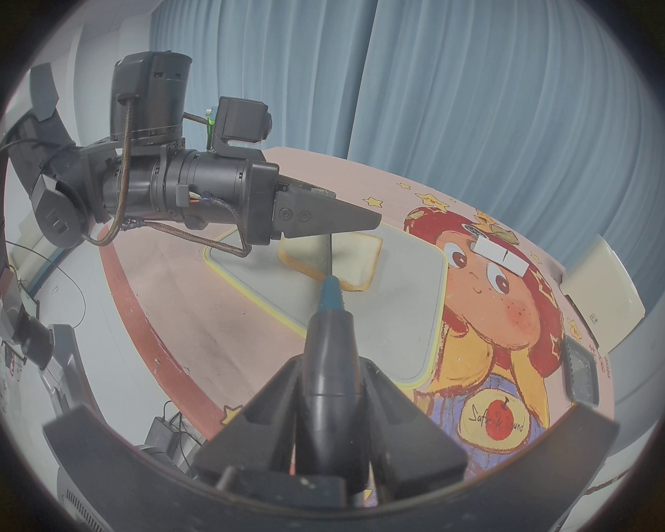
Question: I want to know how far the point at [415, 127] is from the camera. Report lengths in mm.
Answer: The depth is 707 millimetres.

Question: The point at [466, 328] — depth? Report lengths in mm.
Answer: It's roughly 155 millimetres from the lens.

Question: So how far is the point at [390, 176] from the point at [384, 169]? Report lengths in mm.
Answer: I get 508 millimetres.

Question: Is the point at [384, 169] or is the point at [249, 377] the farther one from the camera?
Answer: Looks like the point at [384, 169].

